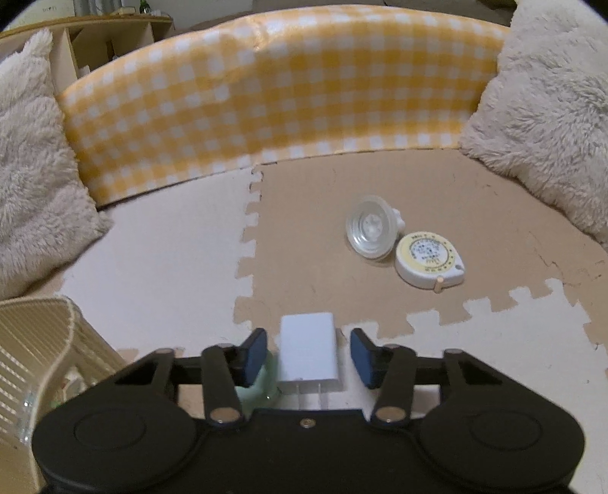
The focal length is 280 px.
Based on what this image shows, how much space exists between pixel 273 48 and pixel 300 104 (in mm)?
88

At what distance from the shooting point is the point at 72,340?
0.09 m

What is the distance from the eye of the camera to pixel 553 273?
19.4 cm

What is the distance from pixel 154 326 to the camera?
21.5 centimetres

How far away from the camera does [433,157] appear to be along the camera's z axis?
0.36 m

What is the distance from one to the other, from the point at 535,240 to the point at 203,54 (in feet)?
1.41

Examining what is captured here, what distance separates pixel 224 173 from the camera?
0.39 meters

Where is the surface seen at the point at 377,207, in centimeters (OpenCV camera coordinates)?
(5.4, -4.5, 22.2)

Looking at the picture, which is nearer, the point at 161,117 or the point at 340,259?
the point at 340,259

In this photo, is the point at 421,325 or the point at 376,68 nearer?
the point at 421,325

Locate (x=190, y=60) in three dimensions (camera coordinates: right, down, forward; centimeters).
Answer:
(-14.6, -24.8, 25.7)

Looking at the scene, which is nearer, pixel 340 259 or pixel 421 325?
pixel 421 325

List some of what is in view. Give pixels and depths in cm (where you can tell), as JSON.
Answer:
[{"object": "clear cap", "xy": [371, 232]}, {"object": "tape measure", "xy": [428, 258], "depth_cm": 20.8}, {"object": "charger", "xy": [309, 352], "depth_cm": 16.0}]

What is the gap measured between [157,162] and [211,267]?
23.7 centimetres

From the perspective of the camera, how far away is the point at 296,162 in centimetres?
38.5

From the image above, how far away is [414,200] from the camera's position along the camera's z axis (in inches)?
11.53

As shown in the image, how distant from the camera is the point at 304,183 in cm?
34.2

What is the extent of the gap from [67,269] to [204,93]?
30.9cm
